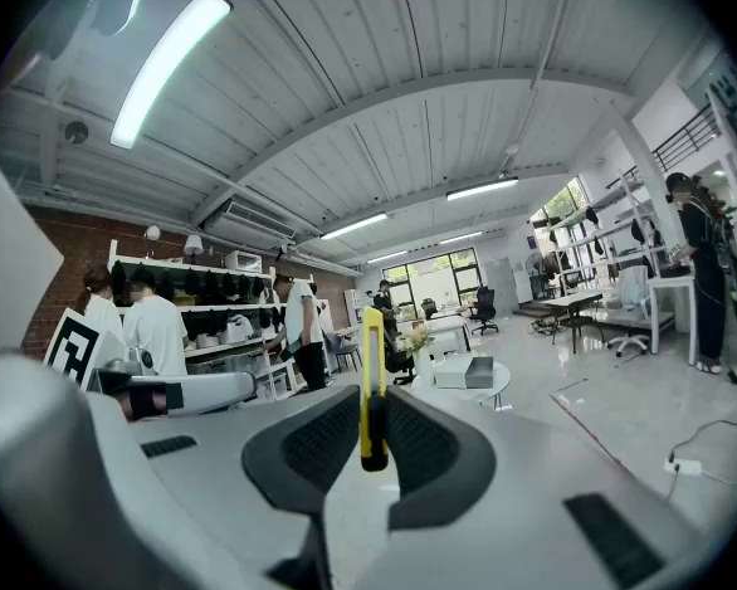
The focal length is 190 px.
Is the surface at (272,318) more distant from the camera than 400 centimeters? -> No
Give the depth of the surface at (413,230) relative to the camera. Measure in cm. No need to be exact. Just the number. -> 477
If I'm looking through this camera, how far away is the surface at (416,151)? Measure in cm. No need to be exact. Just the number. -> 206
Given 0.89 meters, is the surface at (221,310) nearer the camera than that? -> No
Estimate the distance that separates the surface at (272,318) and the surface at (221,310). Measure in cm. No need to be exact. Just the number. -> 78
